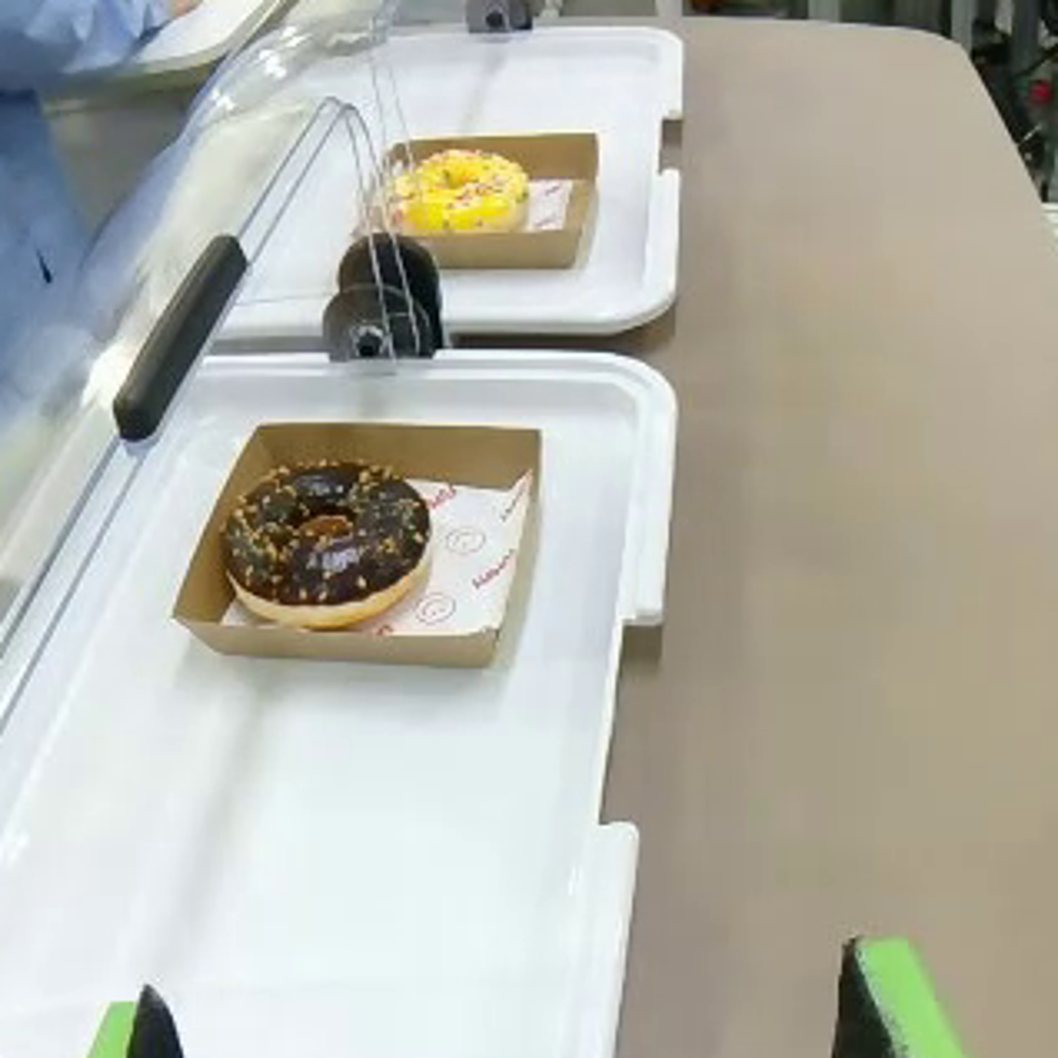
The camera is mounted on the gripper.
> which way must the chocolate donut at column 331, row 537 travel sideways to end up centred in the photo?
Right
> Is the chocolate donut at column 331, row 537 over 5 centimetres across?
Yep
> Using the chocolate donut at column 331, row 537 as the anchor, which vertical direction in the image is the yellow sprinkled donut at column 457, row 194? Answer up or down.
Up
